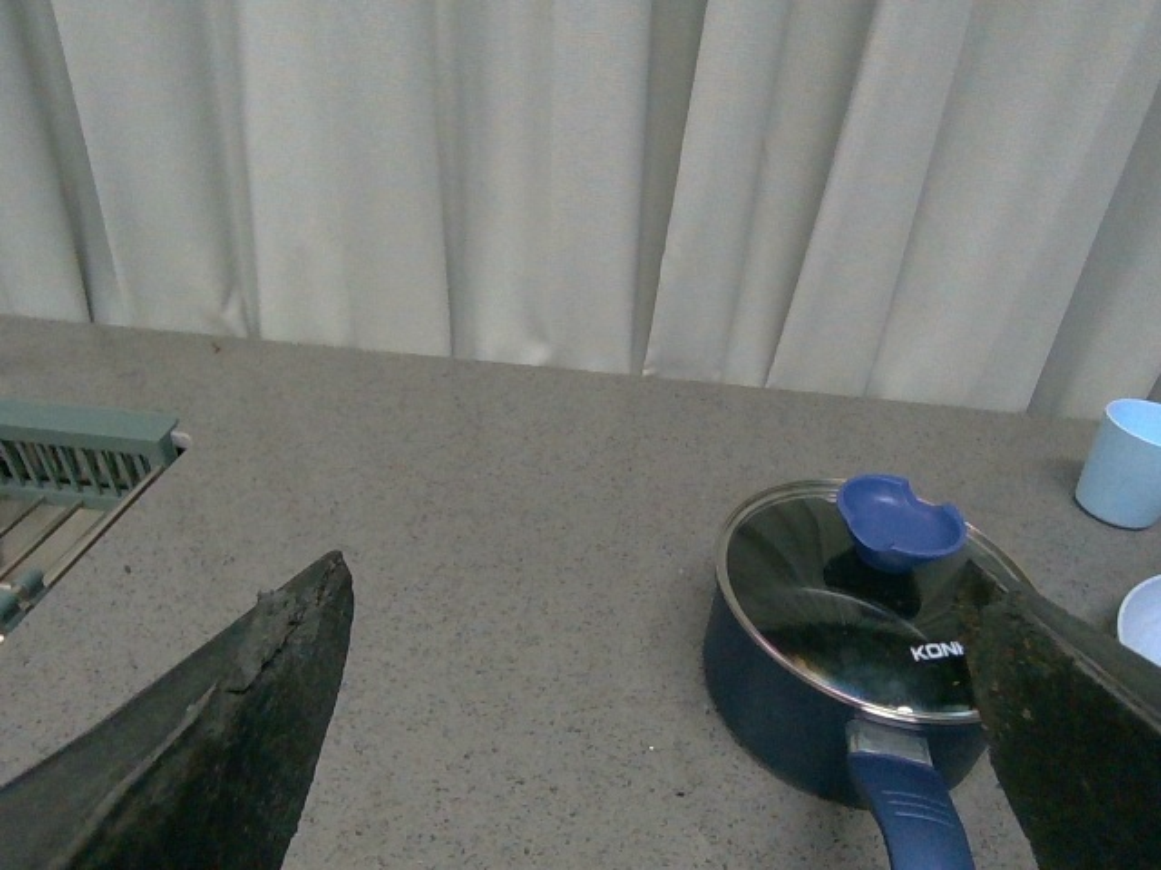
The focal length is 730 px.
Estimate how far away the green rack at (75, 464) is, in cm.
66.3
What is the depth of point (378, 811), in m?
0.353
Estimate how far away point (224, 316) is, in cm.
75.5
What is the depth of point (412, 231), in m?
0.681
